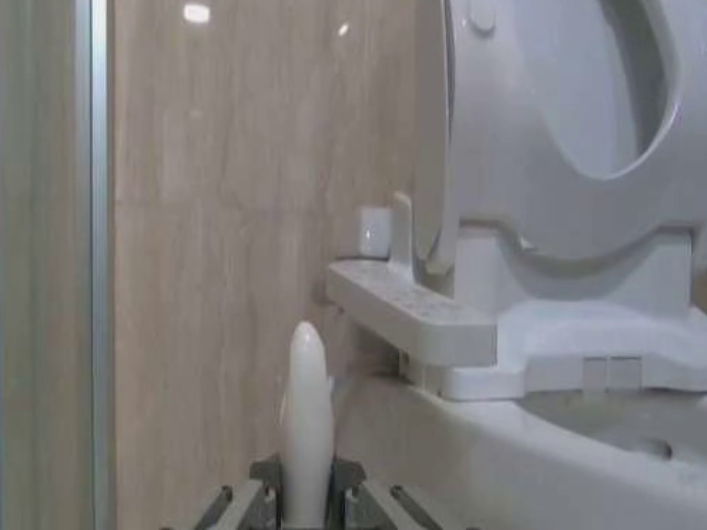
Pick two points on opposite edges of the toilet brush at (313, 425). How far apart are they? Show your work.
Real size ≈ 2.1 cm
Endpoints: (281, 425), (334, 425)
Size in pixels = 334 - 281 = 53 px
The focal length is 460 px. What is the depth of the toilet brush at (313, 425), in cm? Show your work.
Depth = focal length · real size / size in pixels = 460 · 2.1 / 53 = 18.2 cm
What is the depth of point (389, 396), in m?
0.539
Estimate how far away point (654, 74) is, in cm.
56.1
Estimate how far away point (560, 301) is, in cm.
55.7
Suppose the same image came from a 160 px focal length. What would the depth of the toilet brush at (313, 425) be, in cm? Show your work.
Depth = focal length · real size / size in pixels = 160 · 2.1 / 53 = 6.3 cm
